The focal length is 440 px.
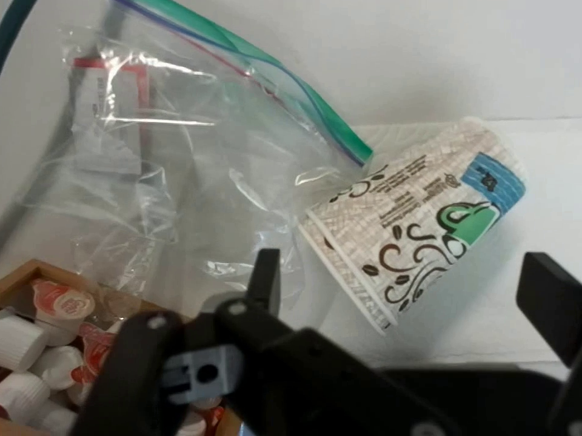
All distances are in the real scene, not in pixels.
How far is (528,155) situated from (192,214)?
0.766 ft

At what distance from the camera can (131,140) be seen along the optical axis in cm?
29.1

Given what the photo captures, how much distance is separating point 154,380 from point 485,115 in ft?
0.892

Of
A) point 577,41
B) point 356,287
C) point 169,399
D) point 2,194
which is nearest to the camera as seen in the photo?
point 169,399

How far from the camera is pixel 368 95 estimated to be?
28.6cm

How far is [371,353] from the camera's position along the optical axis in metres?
0.339

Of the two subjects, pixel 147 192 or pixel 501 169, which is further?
pixel 147 192

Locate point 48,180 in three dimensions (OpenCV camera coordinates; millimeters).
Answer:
(-159, -25, 303)

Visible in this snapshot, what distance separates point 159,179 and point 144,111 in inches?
1.73

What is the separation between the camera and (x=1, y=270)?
0.321 m

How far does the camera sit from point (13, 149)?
297 mm

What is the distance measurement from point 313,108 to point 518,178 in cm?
12.5

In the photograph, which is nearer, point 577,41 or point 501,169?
point 501,169

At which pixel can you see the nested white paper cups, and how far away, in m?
(409, 223), 0.227 m

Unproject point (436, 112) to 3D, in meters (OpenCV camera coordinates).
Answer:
(0.096, -0.070, 0.289)

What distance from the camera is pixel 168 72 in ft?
0.913

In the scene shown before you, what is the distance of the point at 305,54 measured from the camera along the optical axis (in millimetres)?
279

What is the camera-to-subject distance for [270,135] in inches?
11.42
